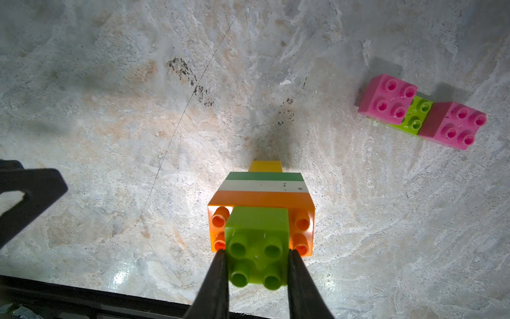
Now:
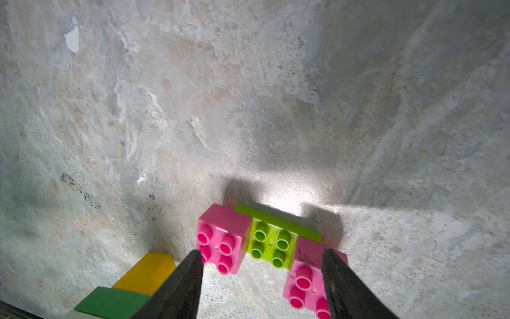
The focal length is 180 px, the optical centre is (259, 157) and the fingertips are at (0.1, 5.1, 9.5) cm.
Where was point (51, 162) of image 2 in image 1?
[163, 41]
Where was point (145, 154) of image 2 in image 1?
[303, 59]
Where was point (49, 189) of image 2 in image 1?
[135, 73]
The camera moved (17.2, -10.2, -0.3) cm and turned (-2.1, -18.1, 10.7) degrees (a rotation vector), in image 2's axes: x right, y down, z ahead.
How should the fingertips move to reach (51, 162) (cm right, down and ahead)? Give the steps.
Same point in image 1: (163, 41)
Lens distortion: small
Corrected for the turn = (163, 41) rotated by (2.1, 18.1, -10.7) degrees = (208, 59)
Disparity in x = 208 - 51 = 157 px
Pixels from centre = 208 - 259 = -51 px
Depth = (focal length · move right - pixels from centre · move ahead) / disparity = (180 · 17.2 - (-51) · (-0.3)) / 157 = (3096 - 15.3) / 157 = 3080.7 / 157 = 19.6 cm
Right of the camera ≈ -22.8 cm
Down from the camera ≈ 0.5 cm
From the fingertips = (right, down, depth) - fingertips = (-22.8, 0.5, 19.6) - (0.1, 5.1, 9.5) = (-22.9, -4.6, 10.1) cm
Would the fingertips close on that exact spot? no
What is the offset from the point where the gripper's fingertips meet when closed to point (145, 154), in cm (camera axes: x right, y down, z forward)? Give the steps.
Same point in image 1: (303, 59)
Lens distortion: small
Corrected for the turn = (303, 59) rotated by (2.1, 18.1, -10.7) degrees = (348, 24)
Disparity in x = 348 - 145 = 203 px
Pixels from centre = 348 - 259 = 89 px
Depth = (focal length · move right - pixels from centre · move ahead) / disparity = (180 · 17.2 - 89 · (-0.3)) / 203 = (3096 - (-26.7)) / 203 = 3122.7 / 203 = 15.4 cm
Right of the camera = (x - centre x) · depth / focal length = (145 - 259) · 15.4 / 180 = -9.8 cm
Down from the camera = (y - centre y) · depth / focal length = (154 - 157) · 15.4 / 180 = -0.3 cm
From the fingertips = (right, down, depth) - fingertips = (-9.8, -0.3, 15.4) - (0.1, 5.1, 9.5) = (-9.9, -5.4, 5.9) cm
Would the fingertips close on that exact spot? no
